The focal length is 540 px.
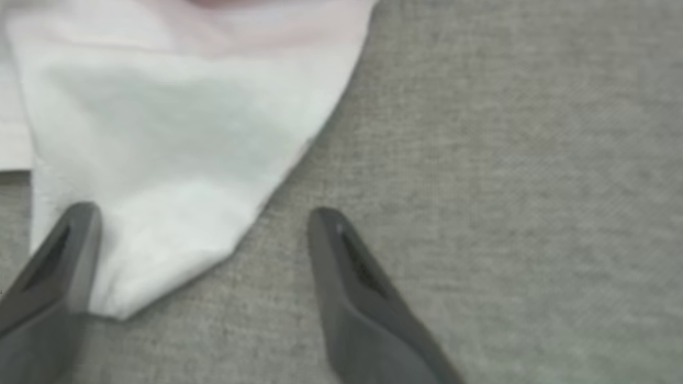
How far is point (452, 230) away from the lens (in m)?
0.095

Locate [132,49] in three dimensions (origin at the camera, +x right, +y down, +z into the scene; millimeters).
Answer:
(-39, -27, 96)

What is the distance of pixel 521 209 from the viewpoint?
3.83 inches

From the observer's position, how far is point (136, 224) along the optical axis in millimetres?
93

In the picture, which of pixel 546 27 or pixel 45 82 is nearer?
pixel 45 82

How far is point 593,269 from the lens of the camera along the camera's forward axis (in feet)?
0.304

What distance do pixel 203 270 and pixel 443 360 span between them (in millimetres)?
39

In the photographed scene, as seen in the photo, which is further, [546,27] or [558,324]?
[546,27]

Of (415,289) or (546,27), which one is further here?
(546,27)

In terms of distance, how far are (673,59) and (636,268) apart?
0.047 m

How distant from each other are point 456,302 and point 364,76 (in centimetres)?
4.8

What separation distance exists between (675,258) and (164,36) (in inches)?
3.66

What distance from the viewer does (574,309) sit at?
89 millimetres

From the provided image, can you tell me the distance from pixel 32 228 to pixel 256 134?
0.150 feet

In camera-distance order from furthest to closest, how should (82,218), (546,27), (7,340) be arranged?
(546,27), (82,218), (7,340)

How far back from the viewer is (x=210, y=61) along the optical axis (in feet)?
0.320

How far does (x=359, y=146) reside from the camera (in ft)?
0.340

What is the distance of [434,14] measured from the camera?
12.2cm

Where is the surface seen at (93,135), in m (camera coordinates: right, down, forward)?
(-0.046, -0.011, 0.095)

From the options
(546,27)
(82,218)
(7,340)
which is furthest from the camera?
(546,27)

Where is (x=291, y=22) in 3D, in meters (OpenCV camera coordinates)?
(-0.011, -0.036, 0.116)

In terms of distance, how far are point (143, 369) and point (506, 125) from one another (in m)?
0.076

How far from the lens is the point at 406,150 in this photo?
0.103m
